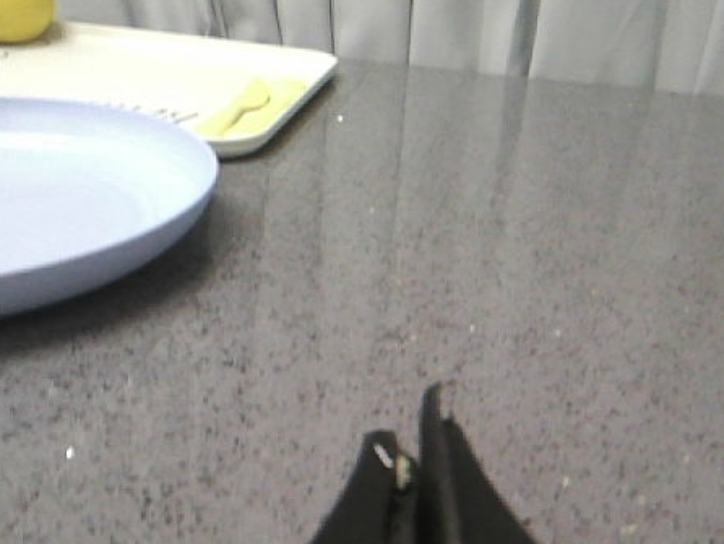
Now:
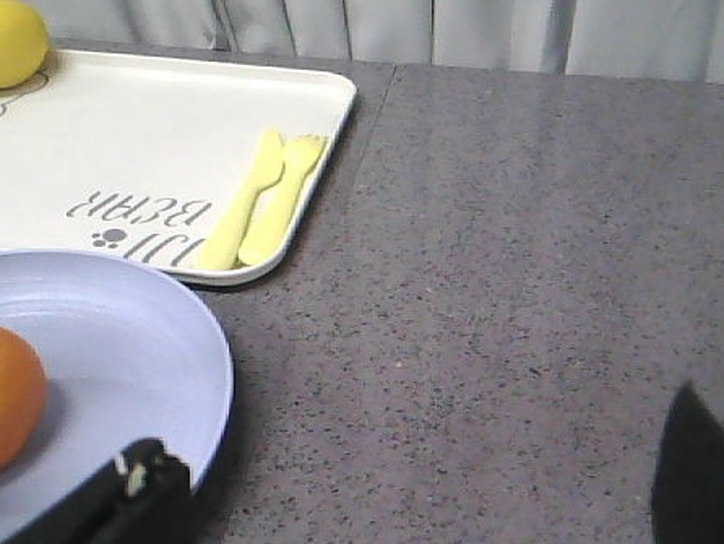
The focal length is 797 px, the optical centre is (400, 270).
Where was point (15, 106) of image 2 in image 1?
[17, 54]
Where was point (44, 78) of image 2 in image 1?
[46, 42]
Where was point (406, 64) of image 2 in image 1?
[384, 62]
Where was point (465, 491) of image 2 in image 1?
[432, 279]
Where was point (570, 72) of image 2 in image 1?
[533, 76]
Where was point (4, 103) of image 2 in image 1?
[6, 51]
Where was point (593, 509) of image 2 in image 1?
[553, 294]
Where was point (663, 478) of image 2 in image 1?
on the gripper
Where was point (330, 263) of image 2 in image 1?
[309, 154]
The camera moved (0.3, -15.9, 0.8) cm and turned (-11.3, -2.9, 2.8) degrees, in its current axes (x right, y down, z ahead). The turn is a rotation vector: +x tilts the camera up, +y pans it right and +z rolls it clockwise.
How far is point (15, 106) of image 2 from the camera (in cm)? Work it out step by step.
Match in image 1: (17, 54)
Lens distortion: small
Without the rotation = (17, 54) rotated by (11.3, 2.9, -2.8) degrees = (25, -99)
Shift in y = -99 - 106 = -205 px
Pixels from centre = -99 - 270 = -369 px
Depth = (focal length · move down - pixels from centre · move ahead) / shift = (797 · (-15.9) - (-369) · 0.8) / (-205) = (-12672.3 - (-295.2)) / (-205) = -12377.1 / (-205) = 60.4 cm
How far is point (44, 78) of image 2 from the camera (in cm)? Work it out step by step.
Match in image 1: (46, 42)
Lens distortion: small
Without the rotation = (46, 42) rotated by (11.3, 2.9, -2.8) degrees = (53, -115)
Shift in y = -115 - 78 = -193 px
Pixels from centre = -115 - 270 = -385 px
Depth = (focal length · move down - pixels from centre · move ahead) / shift = (797 · (-15.9) - (-385) · 0.8) / (-193) = (-12672.3 - (-308)) / (-193) = -12364.3 / (-193) = 64.1 cm
